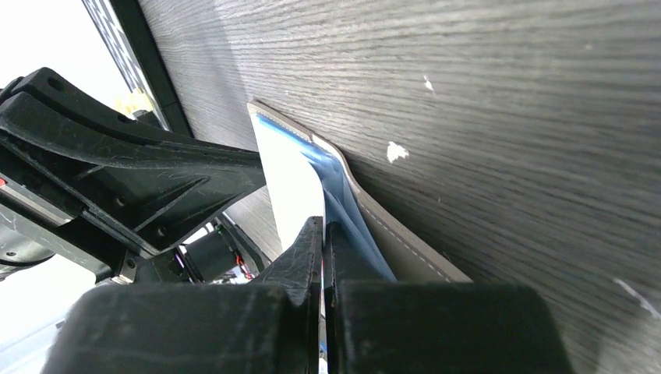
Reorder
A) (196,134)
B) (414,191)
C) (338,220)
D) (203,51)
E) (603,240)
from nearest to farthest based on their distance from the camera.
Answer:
(603,240), (414,191), (338,220), (203,51), (196,134)

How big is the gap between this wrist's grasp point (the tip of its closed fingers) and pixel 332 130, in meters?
0.044

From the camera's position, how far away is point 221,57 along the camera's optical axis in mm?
189

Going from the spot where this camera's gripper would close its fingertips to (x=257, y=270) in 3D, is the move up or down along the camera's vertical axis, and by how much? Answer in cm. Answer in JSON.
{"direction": "down", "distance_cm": 8.4}

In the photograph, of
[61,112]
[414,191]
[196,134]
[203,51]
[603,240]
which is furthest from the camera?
[196,134]

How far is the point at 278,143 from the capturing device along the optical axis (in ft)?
0.551

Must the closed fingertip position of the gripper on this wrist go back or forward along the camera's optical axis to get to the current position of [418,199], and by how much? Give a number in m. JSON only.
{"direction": "back", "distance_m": 0.043}

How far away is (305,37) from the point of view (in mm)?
115

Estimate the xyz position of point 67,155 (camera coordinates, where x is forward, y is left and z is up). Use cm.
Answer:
(14.5, 11.5, 1.4)

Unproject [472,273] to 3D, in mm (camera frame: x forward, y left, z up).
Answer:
(102, -43, -26)

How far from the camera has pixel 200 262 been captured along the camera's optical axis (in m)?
0.450

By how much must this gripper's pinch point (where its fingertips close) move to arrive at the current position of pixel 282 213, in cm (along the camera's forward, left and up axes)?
(5.4, 2.7, 0.1)

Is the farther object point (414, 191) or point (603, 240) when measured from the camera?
point (414, 191)

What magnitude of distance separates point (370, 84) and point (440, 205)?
4.1cm

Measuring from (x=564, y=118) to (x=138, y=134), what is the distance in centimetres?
18.5

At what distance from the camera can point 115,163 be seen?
6.19 inches

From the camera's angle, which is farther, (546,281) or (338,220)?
(338,220)

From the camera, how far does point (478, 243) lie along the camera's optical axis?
94 millimetres

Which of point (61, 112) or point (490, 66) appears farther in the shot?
point (61, 112)

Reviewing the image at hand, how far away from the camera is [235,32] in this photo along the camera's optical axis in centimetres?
15.9

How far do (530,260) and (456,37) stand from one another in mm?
56

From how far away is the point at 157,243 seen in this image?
0.195m

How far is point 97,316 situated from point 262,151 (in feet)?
0.517

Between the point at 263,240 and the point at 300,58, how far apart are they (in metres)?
0.249

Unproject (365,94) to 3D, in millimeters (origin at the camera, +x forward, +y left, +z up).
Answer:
(103, -10, 29)

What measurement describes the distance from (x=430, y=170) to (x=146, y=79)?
1.072 feet

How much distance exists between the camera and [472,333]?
31 millimetres
